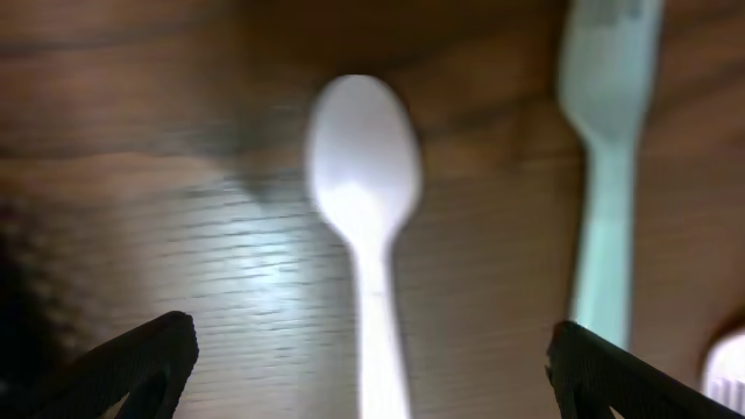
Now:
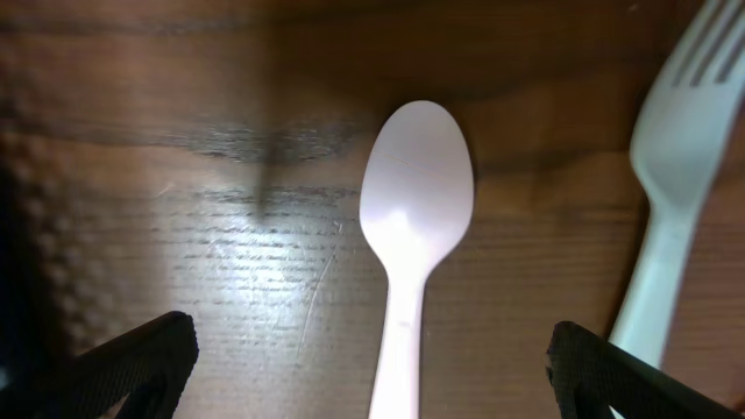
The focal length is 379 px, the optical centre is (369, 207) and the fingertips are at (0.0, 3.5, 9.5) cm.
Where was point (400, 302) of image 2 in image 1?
[369, 273]
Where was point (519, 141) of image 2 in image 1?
[454, 102]
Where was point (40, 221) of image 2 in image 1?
[16, 240]
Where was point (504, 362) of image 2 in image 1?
[479, 320]
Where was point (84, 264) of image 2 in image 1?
[66, 276]
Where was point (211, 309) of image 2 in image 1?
[191, 303]
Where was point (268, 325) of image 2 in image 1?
[249, 312]
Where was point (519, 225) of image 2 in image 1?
[467, 184]
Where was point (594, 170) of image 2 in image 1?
[529, 121]
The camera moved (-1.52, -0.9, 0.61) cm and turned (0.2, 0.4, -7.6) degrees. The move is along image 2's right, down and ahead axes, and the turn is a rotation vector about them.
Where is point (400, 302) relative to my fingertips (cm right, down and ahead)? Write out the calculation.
In image 1: (369, 273)
Lens distortion: small
Corrected for the turn = (369, 273) rotated by (-0.2, -0.4, 7.6) degrees = (358, 274)
Parallax in x = 358 - 400 = -42 px
Pixels from centre = 358 - 369 = -11 px
Depth = (focal length × move right - pixels from centre × move ahead) / parallax = (379 × (-1.52) - (-11) × 0.61) / (-42) = (-576.08 - (-6.71)) / (-42) = -569.37 / (-42) = 13.6 cm
Right of the camera = (x - centre x) × depth / focal length = (400 - 369) × 13.6 / 379 = 1.1 cm
Down from the camera = (y - centre y) × depth / focal length = (302 - 207) × 13.6 / 379 = 3.4 cm
Offset = (right, down, depth) - fingertips = (1.1, 3.4, 13.6) - (0.0, 3.5, 9.5) = (1.1, -0.1, 4.1) cm
If I closed now, would that point be between the fingertips? no
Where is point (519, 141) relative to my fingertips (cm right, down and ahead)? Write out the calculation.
In image 1: (454, 102)
Lens distortion: small
Corrected for the turn = (454, 102) rotated by (-0.2, -0.4, 7.6) degrees = (464, 116)
Parallax in x = 464 - 519 = -55 px
Pixels from centre = 464 - 369 = 95 px
Depth = (focal length × move right - pixels from centre × move ahead) / parallax = (379 × (-1.52) - 95 × 0.61) / (-55) = (-576.08 - 57.95) / (-55) = -634.03 / (-55) = 11.5 cm
Right of the camera = (x - centre x) × depth / focal length = (519 - 369) × 11.5 / 379 = 4.6 cm
Down from the camera = (y - centre y) × depth / focal length = (141 - 207) × 11.5 / 379 = -2.0 cm
Offset = (right, down, depth) - fingertips = (4.6, -2.0, 11.5) - (0.0, 3.5, 9.5) = (4.6, -5.5, 2.0) cm
If I closed now, would that point be between the fingertips? no
